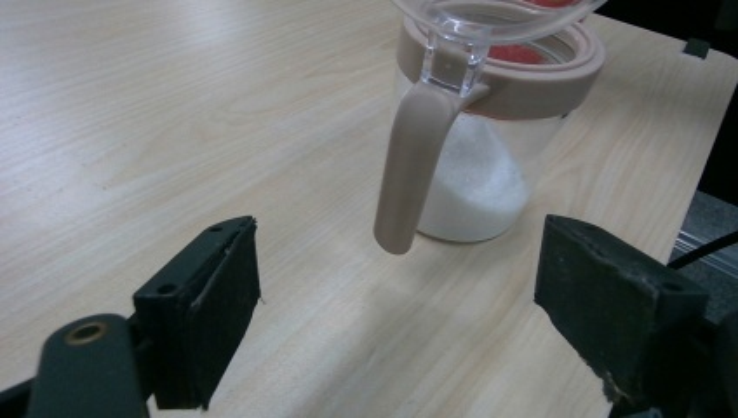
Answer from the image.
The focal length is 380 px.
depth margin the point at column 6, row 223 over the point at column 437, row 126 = 5.9 cm.
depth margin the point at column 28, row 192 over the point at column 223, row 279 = 11.3 cm.
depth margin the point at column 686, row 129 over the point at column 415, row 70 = 14.6 cm.
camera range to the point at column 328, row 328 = 15.7 cm.
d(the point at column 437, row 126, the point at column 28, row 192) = 20.7 cm.
